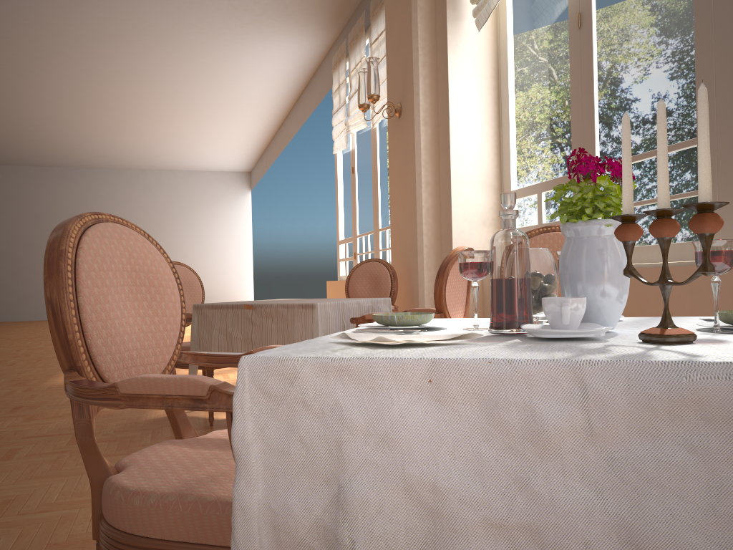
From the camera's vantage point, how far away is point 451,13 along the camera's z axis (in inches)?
157

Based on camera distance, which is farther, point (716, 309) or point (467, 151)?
point (467, 151)

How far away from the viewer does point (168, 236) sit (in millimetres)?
17426

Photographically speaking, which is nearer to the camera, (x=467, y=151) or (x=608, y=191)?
(x=608, y=191)

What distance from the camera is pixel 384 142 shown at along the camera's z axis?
6.31m

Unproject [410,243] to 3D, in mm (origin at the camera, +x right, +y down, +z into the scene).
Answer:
(295, -265, 4252)

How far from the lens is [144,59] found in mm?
8987

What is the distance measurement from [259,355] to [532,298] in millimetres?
504

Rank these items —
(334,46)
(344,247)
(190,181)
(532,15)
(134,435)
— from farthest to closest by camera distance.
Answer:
(190,181), (334,46), (344,247), (532,15), (134,435)

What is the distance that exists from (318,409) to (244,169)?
1751 cm

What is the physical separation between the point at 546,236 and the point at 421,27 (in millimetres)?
2647

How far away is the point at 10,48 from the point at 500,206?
758cm

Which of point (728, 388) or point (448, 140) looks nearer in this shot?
point (728, 388)

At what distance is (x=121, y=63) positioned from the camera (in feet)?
29.9

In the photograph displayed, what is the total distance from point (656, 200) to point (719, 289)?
6.58 ft

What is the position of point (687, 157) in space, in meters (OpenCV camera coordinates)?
(1.32, -0.51, 2.60)

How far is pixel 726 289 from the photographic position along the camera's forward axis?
2.24 metres

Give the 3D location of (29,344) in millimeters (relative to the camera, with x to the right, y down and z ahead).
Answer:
(-4882, 889, 9200)

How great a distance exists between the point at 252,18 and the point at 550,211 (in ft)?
18.2

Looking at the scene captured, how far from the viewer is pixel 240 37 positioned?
326 inches

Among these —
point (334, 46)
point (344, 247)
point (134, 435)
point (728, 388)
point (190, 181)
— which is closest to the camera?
point (728, 388)

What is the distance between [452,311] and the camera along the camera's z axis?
9.90ft

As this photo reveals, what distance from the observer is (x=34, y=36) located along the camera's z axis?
8.06 m
